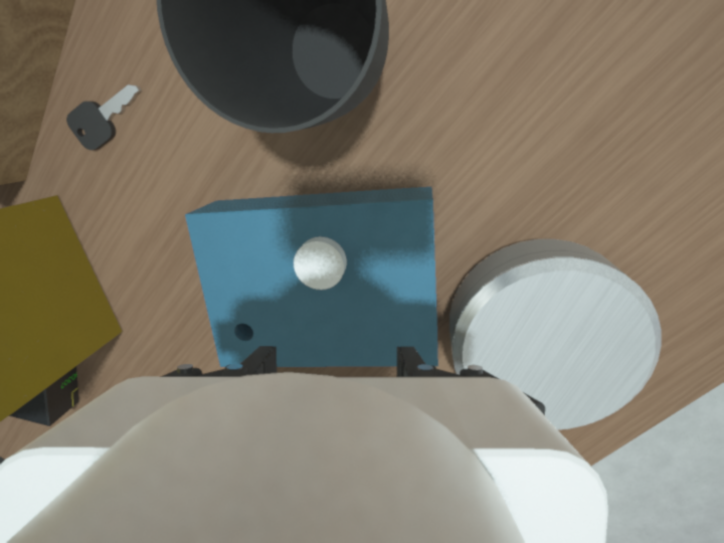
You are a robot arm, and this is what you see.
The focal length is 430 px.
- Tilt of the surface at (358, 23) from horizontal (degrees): 0
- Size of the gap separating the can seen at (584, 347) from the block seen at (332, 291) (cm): 0.6
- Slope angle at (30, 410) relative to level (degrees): 0
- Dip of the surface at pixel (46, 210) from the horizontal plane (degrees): 90
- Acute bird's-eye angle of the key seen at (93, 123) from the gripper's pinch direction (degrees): 31
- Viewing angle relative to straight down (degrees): 22
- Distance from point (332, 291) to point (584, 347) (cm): 10.9
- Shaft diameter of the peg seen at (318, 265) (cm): 2.1
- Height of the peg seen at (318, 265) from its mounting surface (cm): 0.7
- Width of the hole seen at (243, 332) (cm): 1.0
